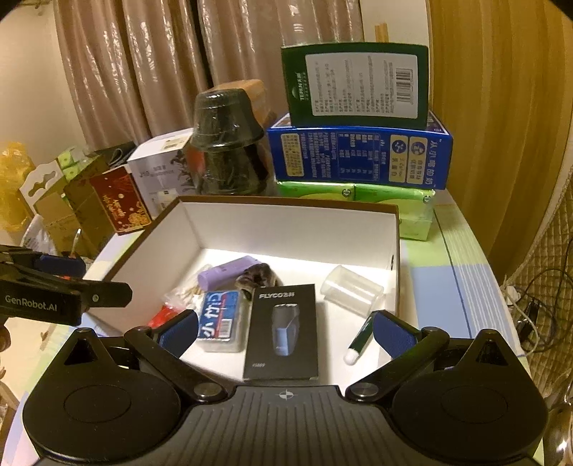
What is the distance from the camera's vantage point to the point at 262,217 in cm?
38.6

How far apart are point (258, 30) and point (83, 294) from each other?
1340 millimetres

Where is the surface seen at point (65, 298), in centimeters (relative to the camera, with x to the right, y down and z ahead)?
(-13.5, 3.2, 12.1)

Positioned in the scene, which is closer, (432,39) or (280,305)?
(280,305)

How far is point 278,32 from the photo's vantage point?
3.255 ft

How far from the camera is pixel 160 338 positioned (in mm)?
91

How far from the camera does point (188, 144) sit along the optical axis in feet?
1.403

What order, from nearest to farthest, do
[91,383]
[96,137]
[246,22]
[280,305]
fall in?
1. [91,383]
2. [280,305]
3. [246,22]
4. [96,137]

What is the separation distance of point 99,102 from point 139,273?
1.580 metres

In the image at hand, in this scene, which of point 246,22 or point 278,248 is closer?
point 278,248

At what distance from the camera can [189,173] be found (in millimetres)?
446

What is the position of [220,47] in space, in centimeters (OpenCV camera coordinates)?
(-31.9, -99.1, 102.8)

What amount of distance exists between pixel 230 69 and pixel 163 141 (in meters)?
0.966

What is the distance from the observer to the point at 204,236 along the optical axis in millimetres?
458

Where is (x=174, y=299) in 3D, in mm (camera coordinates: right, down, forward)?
(-167, 80, 375)

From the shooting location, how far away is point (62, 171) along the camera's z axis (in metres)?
0.999

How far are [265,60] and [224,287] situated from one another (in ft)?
3.904

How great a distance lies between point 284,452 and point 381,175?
0.395 meters

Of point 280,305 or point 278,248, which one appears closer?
point 280,305

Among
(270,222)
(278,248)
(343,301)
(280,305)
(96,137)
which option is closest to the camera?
(280,305)

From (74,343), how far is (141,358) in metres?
0.026

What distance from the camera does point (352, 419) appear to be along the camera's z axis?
1.84 inches

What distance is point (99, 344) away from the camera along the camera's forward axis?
0.214ft
